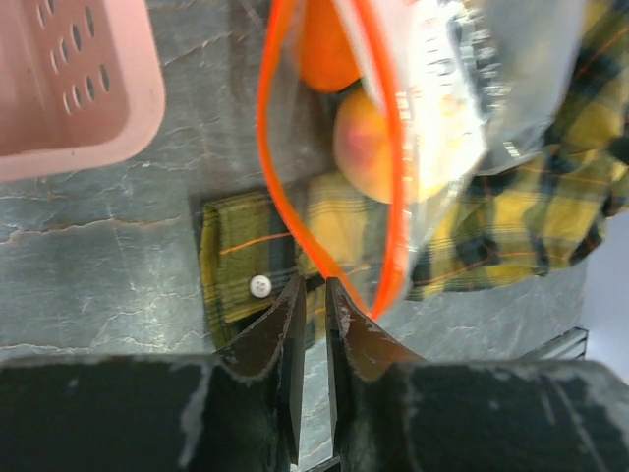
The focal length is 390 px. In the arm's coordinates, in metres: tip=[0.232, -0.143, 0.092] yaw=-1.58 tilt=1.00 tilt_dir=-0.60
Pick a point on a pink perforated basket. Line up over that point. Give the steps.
Pink perforated basket: pixel (82, 84)
Where the gripper would land: (230, 262)
Gap right in the image: about -0.070 m
Gap up in the image: about 0.070 m
Image right, in the arm's axes = (cos(yaw), sin(yaw)) = (cos(-1.58), sin(-1.58)) = (-0.009, -1.000)
Image up, in the arm's axes = (-sin(yaw), cos(yaw)) = (1.000, -0.009)
Move = gap right * image right + gap up * image up = -0.070 * (-0.009, -1.000) + 0.070 * (1.000, -0.009) = (0.071, 0.069) m
Goal = tip + move = (0.232, -0.143) + (0.071, 0.069) = (0.303, -0.074) m
Distance to move = sqrt(0.071^2 + 0.069^2) = 0.099 m
Lined up to begin with (within 0.02 m)? 0.099 >= 0.02, so no
